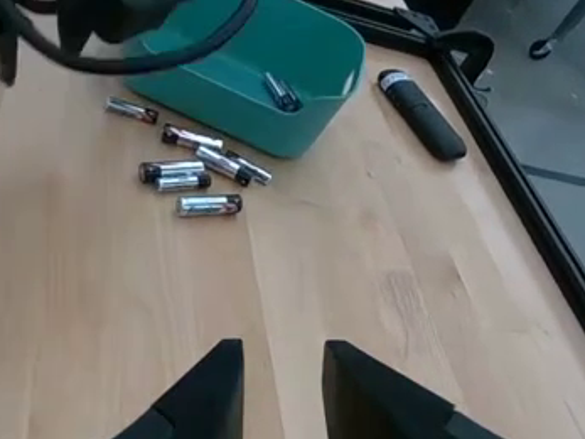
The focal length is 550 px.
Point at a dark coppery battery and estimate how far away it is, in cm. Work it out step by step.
Position in the image: (199, 206)
Opposite edges: (177, 207), (241, 204)
Apparent size = √((241 - 177)² + (207 - 204)²) = 64 px
Physical size ≈ 5.0 cm
Depth = focal length · physical size / apparent size = 550 · 5.0 / 64 = 43.0 cm
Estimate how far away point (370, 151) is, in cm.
53.3
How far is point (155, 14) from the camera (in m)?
0.27
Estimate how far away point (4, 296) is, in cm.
31.5
